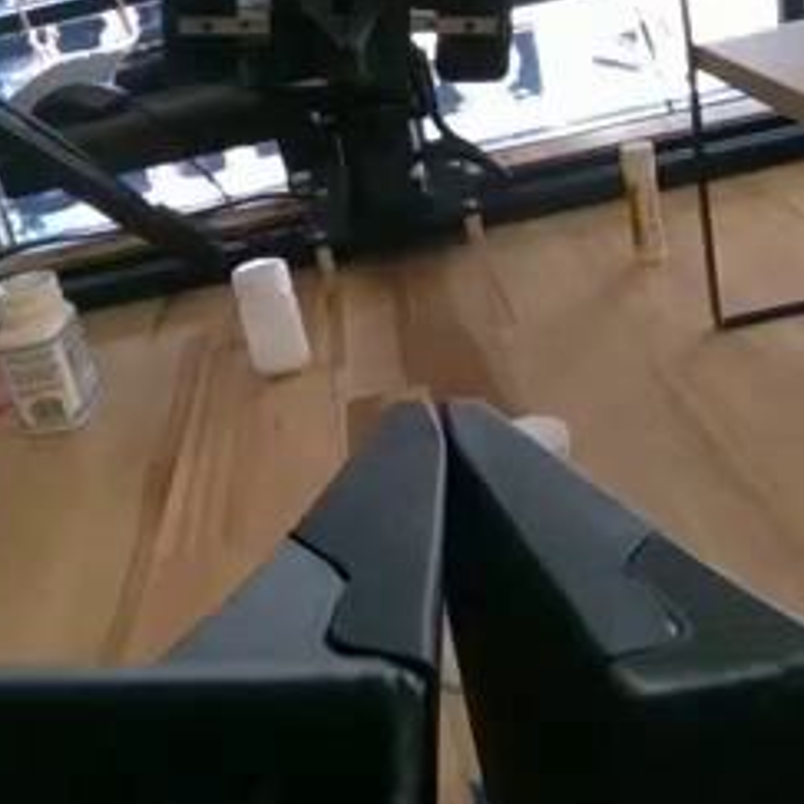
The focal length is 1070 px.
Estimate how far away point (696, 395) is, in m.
0.49
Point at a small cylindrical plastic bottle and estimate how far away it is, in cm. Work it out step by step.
Pixel: (44, 355)
Edges: (17, 275), (69, 429)
Size in the image = √((69 - 17)² + (429 - 275)²) = 163 px
Physical size ≈ 9.0 cm
Distance from the camera = focal length · physical size / size in the image = 1070 · 9.0 / 163 = 59.1 cm
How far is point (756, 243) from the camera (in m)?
0.63
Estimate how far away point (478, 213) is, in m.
0.76
